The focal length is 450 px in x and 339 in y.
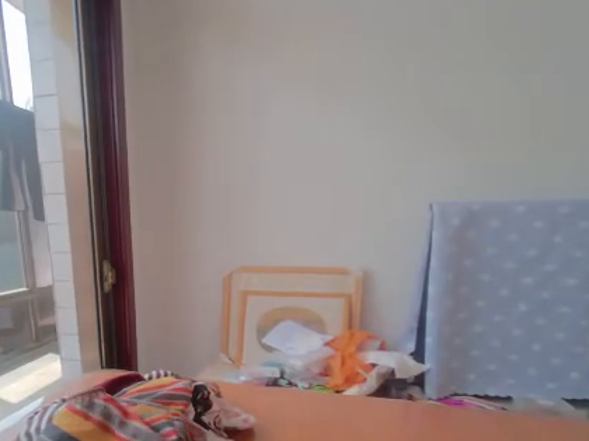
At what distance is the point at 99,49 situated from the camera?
138.1cm

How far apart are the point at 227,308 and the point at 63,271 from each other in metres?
0.631

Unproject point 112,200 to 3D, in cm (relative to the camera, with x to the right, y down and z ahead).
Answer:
(-57.8, -9.1, 139.8)

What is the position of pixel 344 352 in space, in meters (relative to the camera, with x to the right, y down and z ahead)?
(0.159, 0.542, 1.374)

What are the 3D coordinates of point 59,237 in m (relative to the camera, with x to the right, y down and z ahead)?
(-0.802, 0.066, 1.438)

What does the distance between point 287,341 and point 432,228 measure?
0.640m

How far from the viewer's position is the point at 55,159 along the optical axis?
4.600ft

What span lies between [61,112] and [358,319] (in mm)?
1338

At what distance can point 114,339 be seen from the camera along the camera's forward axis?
1385 millimetres

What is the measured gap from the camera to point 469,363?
1386mm

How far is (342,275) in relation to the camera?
1.670m

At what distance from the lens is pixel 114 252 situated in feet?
4.551

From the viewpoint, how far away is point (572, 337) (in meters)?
1.402

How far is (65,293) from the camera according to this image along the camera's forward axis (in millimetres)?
1459

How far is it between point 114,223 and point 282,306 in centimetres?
70.4

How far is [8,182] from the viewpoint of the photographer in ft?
7.257
